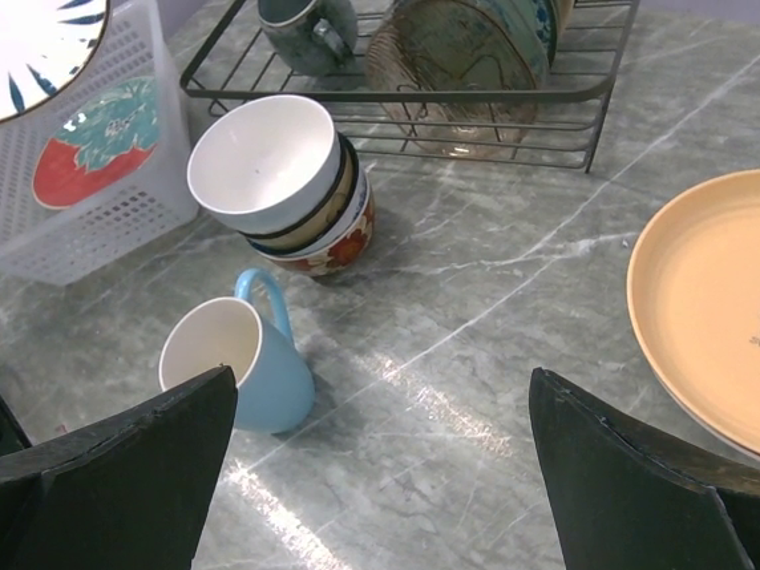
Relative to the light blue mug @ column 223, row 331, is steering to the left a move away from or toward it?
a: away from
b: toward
b
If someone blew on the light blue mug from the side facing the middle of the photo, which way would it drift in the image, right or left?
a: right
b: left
b
